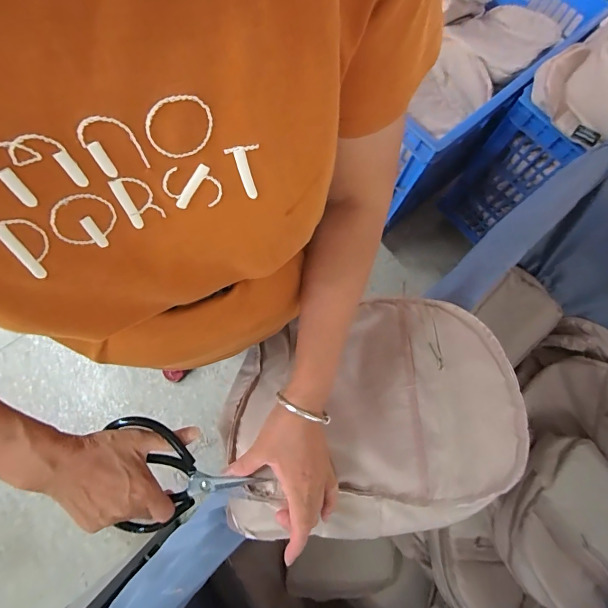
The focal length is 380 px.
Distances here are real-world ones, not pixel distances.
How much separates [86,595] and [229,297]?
1167mm

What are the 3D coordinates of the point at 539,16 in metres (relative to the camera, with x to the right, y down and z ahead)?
(0.709, -0.863, 1.136)

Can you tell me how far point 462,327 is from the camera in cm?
52.5

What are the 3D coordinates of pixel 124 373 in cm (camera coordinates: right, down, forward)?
(-55.7, 21.5, 117.6)

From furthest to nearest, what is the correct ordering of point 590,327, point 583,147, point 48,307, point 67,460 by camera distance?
point 590,327
point 583,147
point 67,460
point 48,307

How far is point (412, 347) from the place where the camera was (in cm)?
50.7

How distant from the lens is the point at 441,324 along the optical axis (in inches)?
20.43

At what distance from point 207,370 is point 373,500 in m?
0.881

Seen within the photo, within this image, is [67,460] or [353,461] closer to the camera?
[67,460]

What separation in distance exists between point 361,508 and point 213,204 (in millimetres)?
371

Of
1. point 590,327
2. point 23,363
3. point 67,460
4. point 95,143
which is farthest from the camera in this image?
point 23,363

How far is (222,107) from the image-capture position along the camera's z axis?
0.597 feet

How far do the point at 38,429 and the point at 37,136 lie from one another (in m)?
0.283

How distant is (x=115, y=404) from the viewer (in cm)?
114.7

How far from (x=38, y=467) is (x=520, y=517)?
0.962 m

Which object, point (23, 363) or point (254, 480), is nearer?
point (254, 480)

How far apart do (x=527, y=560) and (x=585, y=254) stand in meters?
0.698

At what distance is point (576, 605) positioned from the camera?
0.788 m

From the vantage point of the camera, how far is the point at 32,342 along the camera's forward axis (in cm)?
116.4

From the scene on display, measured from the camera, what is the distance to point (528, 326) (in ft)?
3.463

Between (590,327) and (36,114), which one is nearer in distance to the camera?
(36,114)

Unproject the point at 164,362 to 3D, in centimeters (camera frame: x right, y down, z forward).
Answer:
(-13.7, 5.7, 37.3)

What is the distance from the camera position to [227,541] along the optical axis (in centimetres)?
46.6
